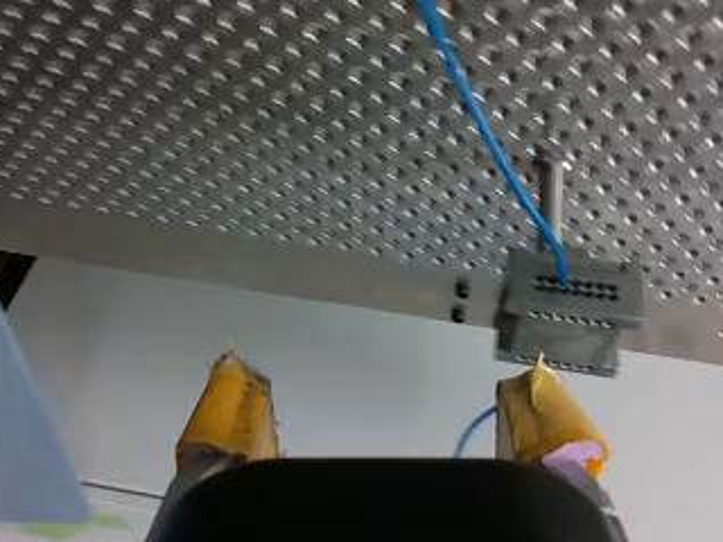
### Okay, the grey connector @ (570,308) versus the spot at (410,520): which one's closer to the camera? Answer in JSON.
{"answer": "spot at (410,520)"}

